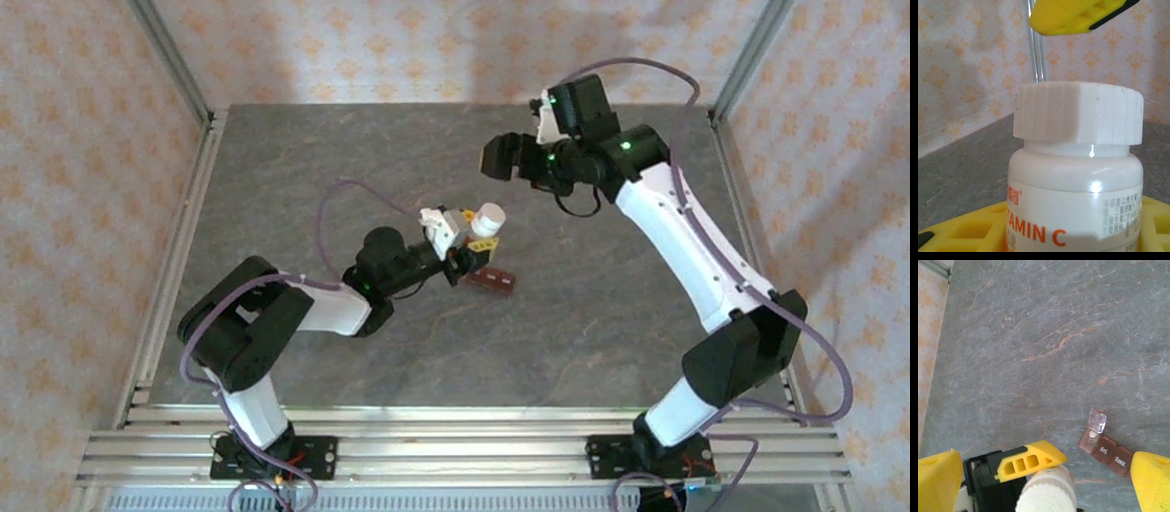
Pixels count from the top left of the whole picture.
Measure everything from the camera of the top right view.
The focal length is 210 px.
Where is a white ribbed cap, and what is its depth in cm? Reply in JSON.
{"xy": [1078, 120], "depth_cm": 5.6}
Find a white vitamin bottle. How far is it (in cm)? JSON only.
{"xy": [1075, 186], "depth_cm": 5.4}
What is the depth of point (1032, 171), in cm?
5.7
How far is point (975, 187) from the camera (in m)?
0.371
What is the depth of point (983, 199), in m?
0.343
